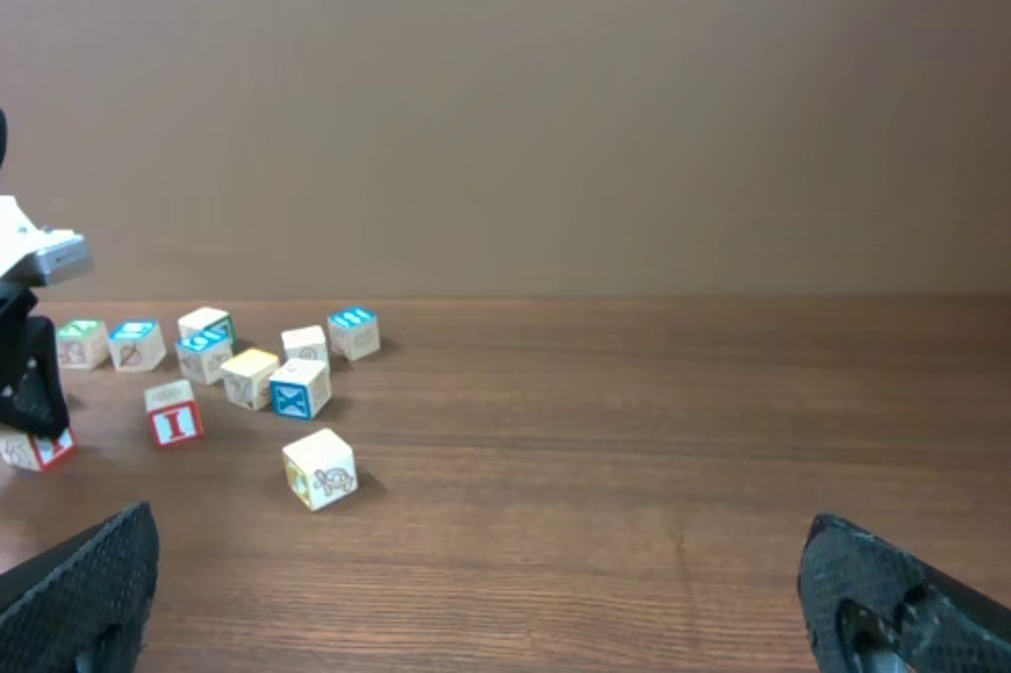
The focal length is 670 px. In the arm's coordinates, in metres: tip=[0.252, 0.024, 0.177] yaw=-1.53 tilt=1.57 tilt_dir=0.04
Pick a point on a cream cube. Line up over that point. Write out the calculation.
Cream cube: pixel (250, 371)
Spot straight below the gripper: below the picture
Gap right in the picture ~ -0.168 m
Gap up in the picture ~ 0.332 m
Picture right, in the arm's axes = (cos(yaw), sin(yaw)) = (cos(-1.53), sin(-1.53)) = (0.041, -0.999)
Picture up, in the arm's axes = (-sin(yaw), cos(yaw)) = (0.999, 0.041)
Move = gap right * picture right + gap up * picture up = -0.168 * (0.041, -0.999) + 0.332 * (0.999, 0.041) = (0.325, 0.181) m
Goal = tip + move = (0.252, 0.024) + (0.325, 0.181) = (0.577, 0.205) m
Distance to move = sqrt(0.325**2 + 0.181**2) = 0.372 m
Lined up already (within 0.02 m)? 0.372 >= 0.02, so no
